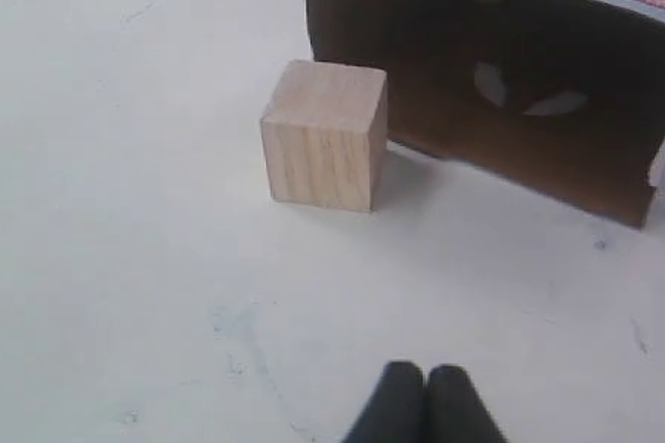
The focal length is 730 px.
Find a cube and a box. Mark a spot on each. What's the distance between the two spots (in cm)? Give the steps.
Cube: pixel (325, 135), depth ≈ 39.0 cm
Box: pixel (575, 95), depth ≈ 50.6 cm
Offset across the image ≈ 16.3 cm
Depth offset = 50.6 − 39.0 = 11.6 cm
Total distance = √(offset across the image² + depth offset²) = √(16.3² + 11.6²) = 20.0 cm
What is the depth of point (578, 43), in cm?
54.8
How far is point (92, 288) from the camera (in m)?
0.385
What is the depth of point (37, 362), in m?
0.353
